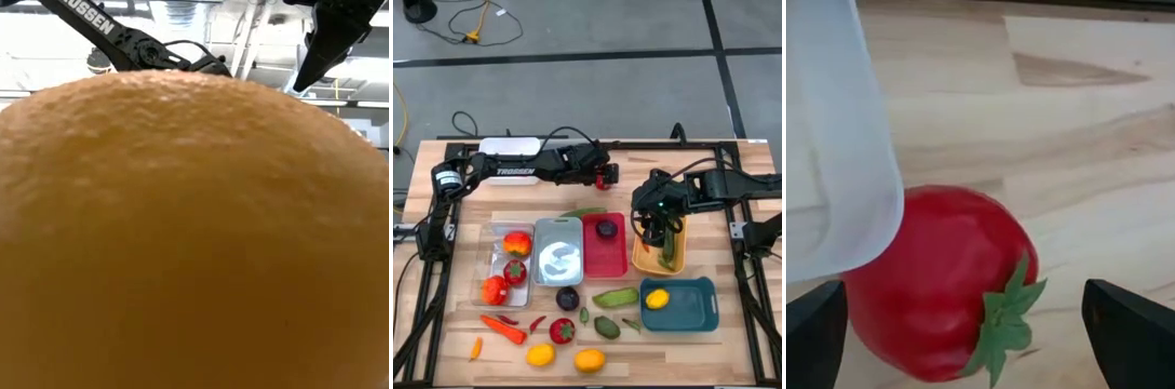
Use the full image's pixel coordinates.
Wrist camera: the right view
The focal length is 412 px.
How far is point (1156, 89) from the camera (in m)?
0.264
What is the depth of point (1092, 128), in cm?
23.7
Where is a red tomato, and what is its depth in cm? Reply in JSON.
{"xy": [943, 282], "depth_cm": 11.8}
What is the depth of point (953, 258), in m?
0.119
